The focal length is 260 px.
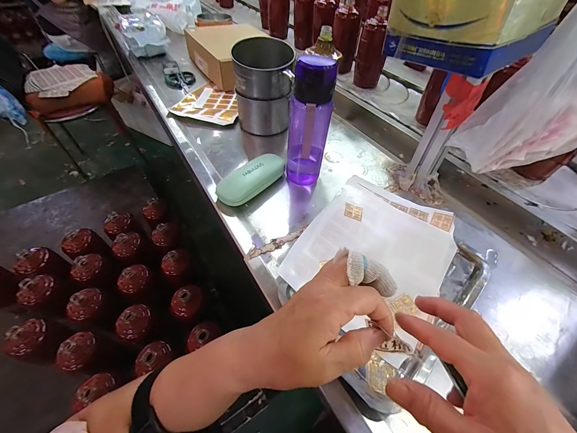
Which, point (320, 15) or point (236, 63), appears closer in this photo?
point (236, 63)

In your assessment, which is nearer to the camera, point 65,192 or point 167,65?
point 167,65

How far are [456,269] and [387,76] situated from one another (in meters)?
0.68

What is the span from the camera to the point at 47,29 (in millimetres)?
1283

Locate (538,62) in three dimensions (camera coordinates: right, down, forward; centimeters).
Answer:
(27.2, -16.7, 27.8)

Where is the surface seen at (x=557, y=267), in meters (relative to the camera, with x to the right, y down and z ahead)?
(0.475, 0.090, 0.452)

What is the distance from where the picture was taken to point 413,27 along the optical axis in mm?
285

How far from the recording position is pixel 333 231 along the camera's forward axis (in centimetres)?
42.9

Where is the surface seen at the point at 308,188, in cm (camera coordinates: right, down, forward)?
(4.3, -5.9, 53.9)

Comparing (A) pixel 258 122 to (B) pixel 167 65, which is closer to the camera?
(A) pixel 258 122

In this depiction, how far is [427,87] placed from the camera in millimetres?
626

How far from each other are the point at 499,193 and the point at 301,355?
1.696 feet

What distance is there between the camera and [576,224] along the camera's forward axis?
1.478 ft

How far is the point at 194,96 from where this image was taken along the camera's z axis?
76.9cm

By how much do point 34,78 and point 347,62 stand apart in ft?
4.25

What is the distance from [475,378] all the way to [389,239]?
0.990 ft

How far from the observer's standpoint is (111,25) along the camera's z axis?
112.6 centimetres

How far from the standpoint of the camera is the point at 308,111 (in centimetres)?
40.2

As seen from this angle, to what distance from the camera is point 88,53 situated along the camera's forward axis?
147.6 cm

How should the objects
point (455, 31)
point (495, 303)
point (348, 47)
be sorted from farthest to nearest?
point (348, 47)
point (495, 303)
point (455, 31)

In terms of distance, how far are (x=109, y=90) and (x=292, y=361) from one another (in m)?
1.57

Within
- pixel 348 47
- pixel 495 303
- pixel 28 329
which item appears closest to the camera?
pixel 495 303

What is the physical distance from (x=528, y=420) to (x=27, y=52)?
2396mm
